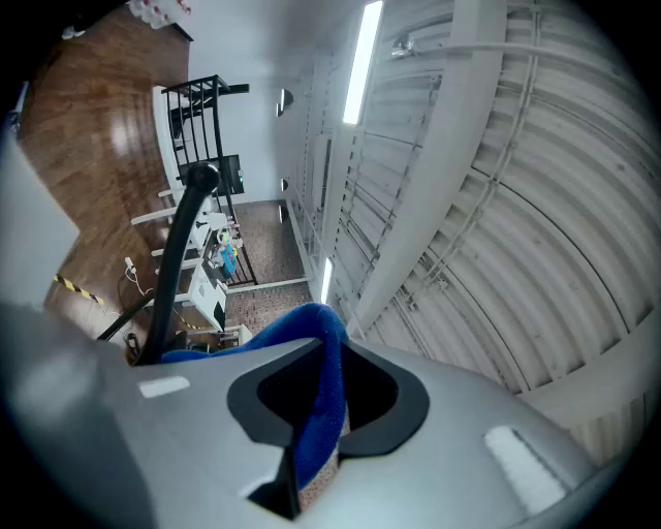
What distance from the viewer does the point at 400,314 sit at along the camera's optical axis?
5.813ft

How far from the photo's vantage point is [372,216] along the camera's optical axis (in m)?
2.009

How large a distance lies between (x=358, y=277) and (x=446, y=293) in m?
1.606

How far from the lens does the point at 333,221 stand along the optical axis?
3.082m

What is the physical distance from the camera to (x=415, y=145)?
3.644 feet

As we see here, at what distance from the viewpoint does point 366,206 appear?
2.111m

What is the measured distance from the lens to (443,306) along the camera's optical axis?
1.187 meters

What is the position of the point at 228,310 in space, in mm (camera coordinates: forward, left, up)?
(3318, 2559, -1179)

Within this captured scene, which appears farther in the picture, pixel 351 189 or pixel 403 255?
pixel 351 189

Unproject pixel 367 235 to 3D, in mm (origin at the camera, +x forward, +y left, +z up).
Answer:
(2210, -491, 396)

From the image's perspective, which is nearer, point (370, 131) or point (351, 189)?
point (370, 131)

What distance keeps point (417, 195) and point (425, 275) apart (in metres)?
0.775

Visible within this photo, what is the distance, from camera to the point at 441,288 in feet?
3.926

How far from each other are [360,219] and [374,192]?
515 mm

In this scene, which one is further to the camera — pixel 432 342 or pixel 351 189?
pixel 351 189

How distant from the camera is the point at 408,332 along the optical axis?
165.6 cm

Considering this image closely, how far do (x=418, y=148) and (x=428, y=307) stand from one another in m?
1.490
